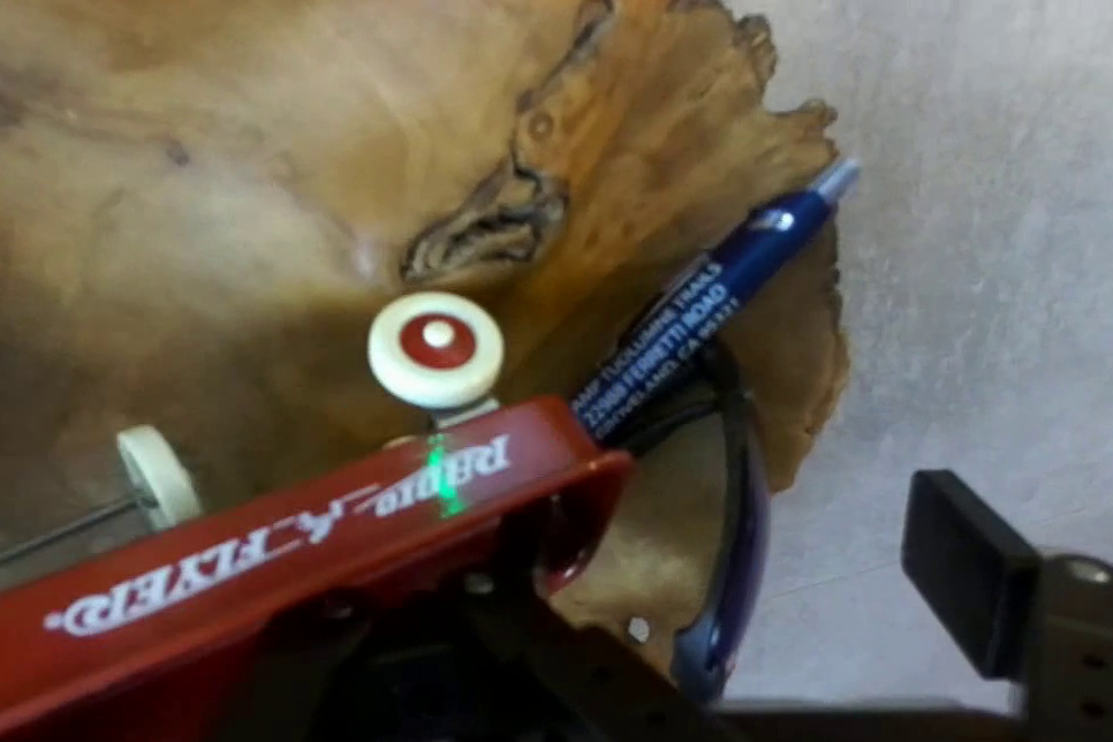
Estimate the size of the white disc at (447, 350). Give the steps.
Real size ≈ 2.1 cm
Opposite edges: (368, 350), (504, 350)
Size in pixels = 504 − 368 = 136 px
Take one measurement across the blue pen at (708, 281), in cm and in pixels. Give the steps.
Real size ≈ 1.2 cm
Opposite edges: (691, 264), (736, 310)
Size in pixels = √((736 − 691)² + (310 − 264)²) = 64 px
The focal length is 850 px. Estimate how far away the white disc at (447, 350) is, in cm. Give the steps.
Distance = focal length × real size ÷ size in pixels = 850 × 2.1 ÷ 136 = 13.1 cm
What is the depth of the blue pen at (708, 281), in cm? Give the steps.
Distance = focal length × real size ÷ size in pixels = 850 × 1.2 ÷ 64 = 15.9 cm
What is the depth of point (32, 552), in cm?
15.3
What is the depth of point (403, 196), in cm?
13.7
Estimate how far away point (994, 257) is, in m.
0.282
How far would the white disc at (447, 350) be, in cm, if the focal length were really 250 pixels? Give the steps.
Distance = focal length × real size ÷ size in pixels = 250 × 2.1 ÷ 136 = 3.9 cm
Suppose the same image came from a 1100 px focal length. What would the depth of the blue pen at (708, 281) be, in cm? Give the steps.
Distance = focal length × real size ÷ size in pixels = 1100 × 1.2 ÷ 64 = 20.6 cm
